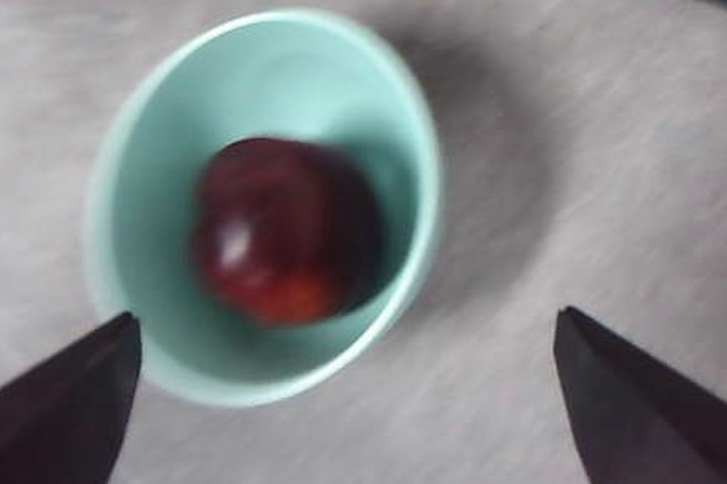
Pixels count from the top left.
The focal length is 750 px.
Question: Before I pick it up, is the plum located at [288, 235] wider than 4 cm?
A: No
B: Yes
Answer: B

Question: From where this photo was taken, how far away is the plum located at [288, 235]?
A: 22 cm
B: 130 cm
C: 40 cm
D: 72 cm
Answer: A

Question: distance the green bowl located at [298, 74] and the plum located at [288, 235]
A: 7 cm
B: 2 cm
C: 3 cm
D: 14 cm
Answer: A

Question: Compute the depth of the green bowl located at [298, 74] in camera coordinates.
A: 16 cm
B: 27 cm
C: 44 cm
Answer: B

